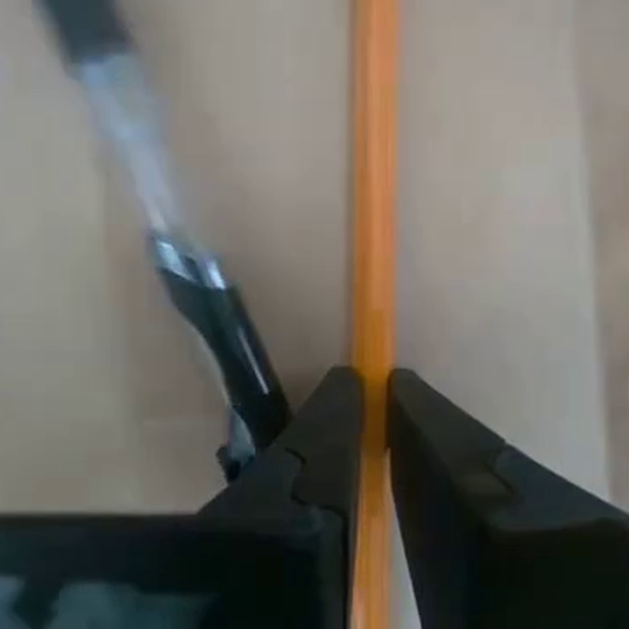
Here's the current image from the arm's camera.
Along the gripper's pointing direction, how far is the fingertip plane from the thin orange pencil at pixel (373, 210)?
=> 0.6 cm or so.
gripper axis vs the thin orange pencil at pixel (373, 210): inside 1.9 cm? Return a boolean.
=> False
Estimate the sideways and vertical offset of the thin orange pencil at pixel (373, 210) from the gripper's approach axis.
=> You'd move 0.1 cm right and 3.7 cm up.
